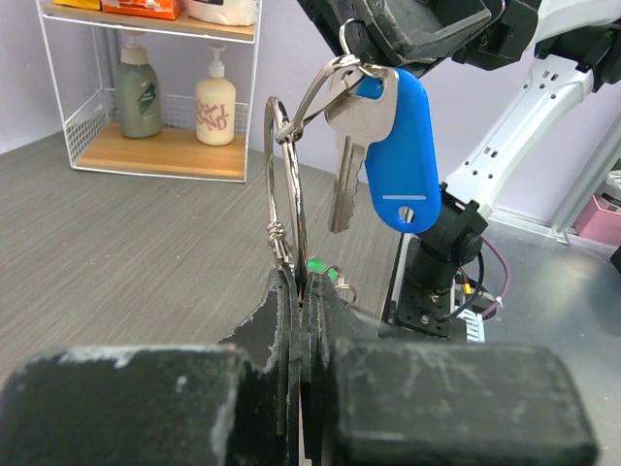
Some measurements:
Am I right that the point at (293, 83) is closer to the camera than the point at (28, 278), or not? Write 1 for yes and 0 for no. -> 0
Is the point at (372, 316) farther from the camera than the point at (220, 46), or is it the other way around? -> point at (220, 46)
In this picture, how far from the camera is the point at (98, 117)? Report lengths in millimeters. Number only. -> 754
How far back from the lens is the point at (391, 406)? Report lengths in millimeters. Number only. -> 31
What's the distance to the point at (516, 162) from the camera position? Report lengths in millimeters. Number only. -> 436
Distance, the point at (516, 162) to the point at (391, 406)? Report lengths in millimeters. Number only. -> 475
